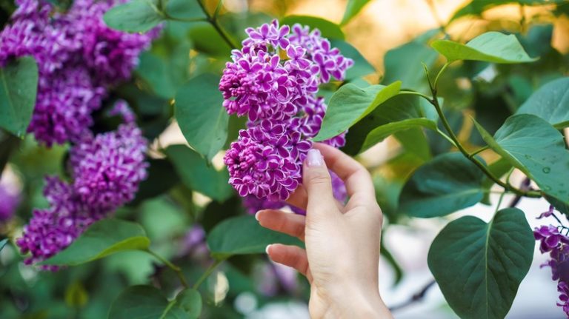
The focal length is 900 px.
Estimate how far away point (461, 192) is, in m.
0.802
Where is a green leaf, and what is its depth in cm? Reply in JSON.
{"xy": [101, 242], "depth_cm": 78.9}
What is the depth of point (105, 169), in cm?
80.7
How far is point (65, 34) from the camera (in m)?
0.865
